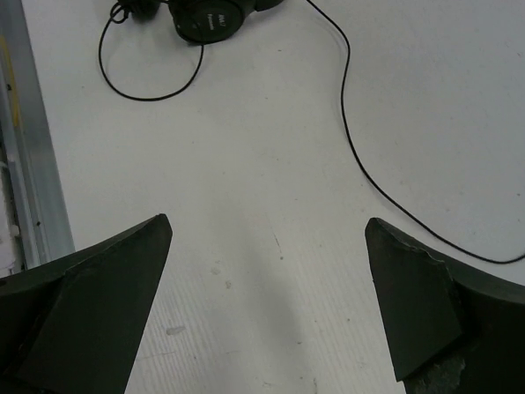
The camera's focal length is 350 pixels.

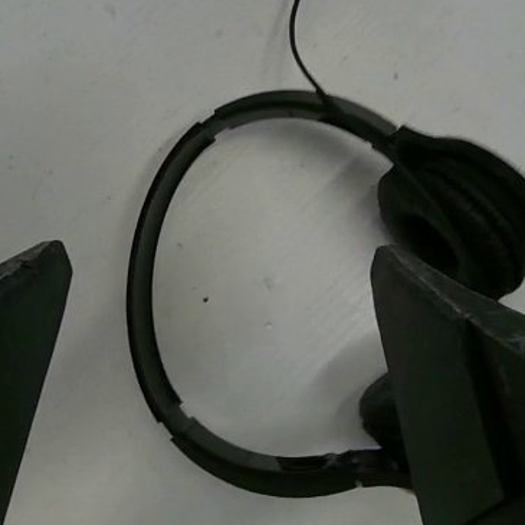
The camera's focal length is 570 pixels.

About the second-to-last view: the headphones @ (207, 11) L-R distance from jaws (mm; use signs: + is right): -62
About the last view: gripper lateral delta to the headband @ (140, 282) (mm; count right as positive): -39
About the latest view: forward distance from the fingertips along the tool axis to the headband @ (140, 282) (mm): 47
